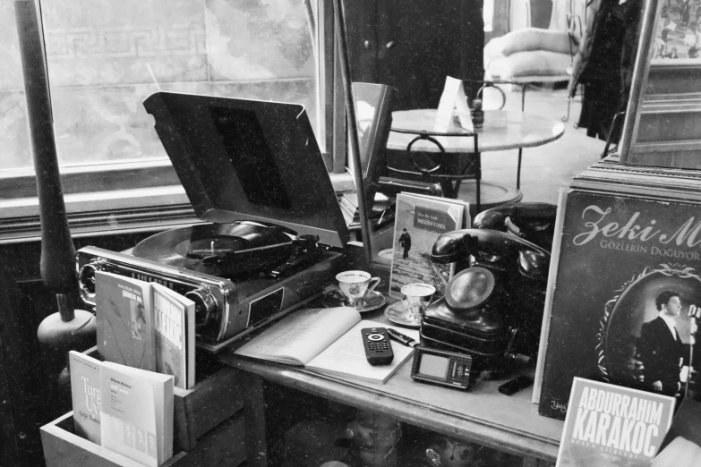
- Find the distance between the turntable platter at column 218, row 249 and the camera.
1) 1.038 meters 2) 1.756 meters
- 2
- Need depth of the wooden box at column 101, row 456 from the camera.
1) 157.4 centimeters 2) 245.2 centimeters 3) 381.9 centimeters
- 1
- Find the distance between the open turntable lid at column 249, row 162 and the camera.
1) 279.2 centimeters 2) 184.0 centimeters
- 2
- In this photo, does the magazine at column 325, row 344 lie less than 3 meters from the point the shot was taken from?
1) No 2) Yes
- 2
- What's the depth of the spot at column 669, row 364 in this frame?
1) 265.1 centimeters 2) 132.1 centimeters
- 2
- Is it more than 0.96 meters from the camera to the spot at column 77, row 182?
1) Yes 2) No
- 1
